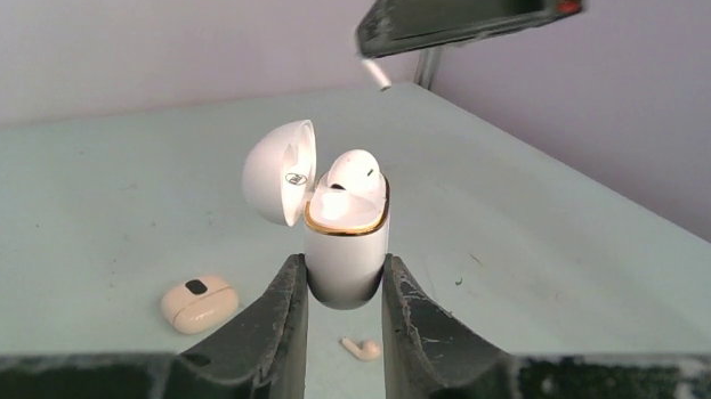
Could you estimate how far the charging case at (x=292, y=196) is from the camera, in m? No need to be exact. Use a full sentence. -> The charging case at (x=292, y=196) has a depth from the camera of 0.13 meters.
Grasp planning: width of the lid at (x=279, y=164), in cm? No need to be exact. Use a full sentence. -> In reality, the lid at (x=279, y=164) is 2 centimeters wide.
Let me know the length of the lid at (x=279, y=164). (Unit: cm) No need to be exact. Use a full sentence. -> The longest measurement of the lid at (x=279, y=164) is around 3 centimeters.
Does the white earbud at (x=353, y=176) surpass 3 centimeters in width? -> no
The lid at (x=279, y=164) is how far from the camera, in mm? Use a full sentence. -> The lid at (x=279, y=164) has a depth from the camera of 125 millimeters.
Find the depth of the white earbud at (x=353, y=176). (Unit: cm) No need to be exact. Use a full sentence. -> The range from the camera to the white earbud at (x=353, y=176) is 13 centimeters.
